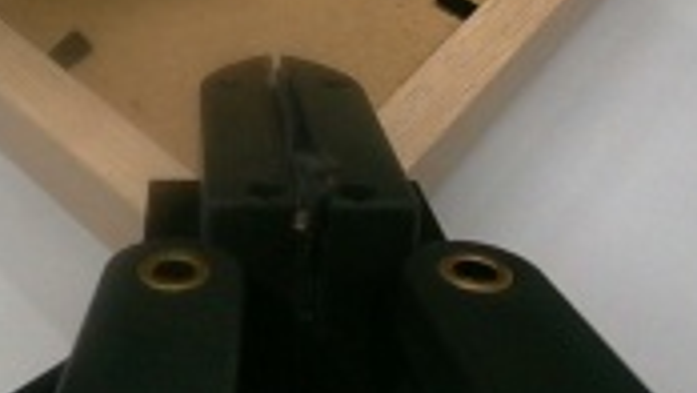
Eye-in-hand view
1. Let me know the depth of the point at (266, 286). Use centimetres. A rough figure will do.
8 cm.
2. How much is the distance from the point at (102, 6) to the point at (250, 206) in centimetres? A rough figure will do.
7 cm.
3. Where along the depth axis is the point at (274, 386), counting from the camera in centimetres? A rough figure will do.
8 cm.
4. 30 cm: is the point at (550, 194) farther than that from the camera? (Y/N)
N.
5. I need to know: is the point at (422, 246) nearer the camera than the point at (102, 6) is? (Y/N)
Y.
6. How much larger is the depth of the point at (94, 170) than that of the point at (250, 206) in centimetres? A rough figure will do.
3 cm.
